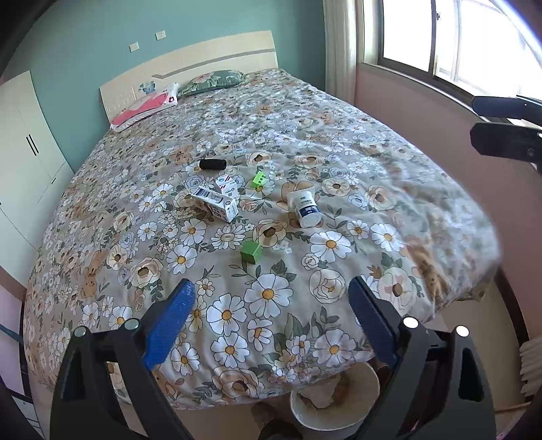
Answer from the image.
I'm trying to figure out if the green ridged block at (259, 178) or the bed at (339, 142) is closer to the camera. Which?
That's the green ridged block.
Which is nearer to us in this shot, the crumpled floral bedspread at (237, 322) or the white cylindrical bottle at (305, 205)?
The crumpled floral bedspread is in front.
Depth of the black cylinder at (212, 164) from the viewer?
I'd estimate 60 centimeters.
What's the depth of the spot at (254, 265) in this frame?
Approximately 39 centimeters.
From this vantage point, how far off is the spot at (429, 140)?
105 centimeters, roughly.
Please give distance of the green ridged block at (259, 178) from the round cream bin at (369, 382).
~68 centimeters
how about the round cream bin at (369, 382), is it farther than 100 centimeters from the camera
no
